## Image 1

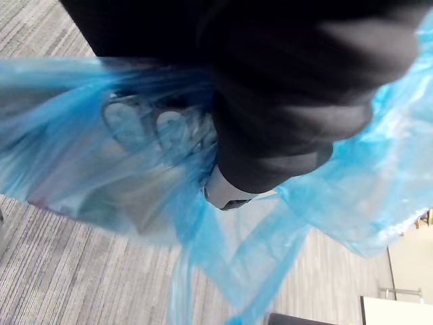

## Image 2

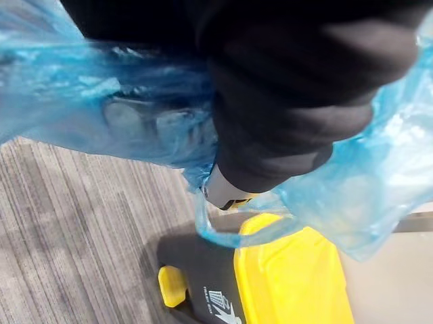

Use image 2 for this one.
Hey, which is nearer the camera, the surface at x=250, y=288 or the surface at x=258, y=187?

Pretty sure it's the surface at x=258, y=187.

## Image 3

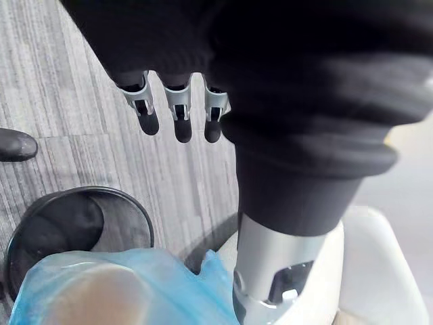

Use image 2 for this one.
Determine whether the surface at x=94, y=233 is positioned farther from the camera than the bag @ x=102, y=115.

yes

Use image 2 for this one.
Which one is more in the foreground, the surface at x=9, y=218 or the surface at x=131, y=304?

The surface at x=9, y=218, I think.

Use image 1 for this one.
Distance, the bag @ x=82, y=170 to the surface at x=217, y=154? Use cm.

About 7.6 centimetres apart.

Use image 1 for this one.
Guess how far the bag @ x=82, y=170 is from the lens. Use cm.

Close to 11.2 centimetres.

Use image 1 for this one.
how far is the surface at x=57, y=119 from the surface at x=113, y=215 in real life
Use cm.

Best guess: 9.2 centimetres.

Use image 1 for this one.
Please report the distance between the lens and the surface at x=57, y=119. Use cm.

Maybe 8.9 centimetres.

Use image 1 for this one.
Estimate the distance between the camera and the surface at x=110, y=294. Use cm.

The depth is 56.8 centimetres.

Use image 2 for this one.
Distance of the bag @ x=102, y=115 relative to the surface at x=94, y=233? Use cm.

Approximately 58.2 centimetres.

